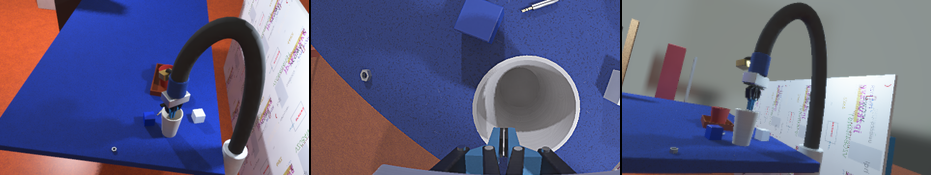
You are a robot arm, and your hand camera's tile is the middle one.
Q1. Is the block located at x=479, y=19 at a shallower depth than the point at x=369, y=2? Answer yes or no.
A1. yes

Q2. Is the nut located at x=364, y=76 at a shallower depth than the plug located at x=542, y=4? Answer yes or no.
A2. no

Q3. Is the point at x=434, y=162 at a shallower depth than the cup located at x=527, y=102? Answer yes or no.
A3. no

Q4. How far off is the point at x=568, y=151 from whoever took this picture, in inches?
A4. 9.5 inches

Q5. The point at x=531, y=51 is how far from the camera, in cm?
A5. 23.2 centimeters

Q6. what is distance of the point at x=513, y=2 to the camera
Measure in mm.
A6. 227 millimeters

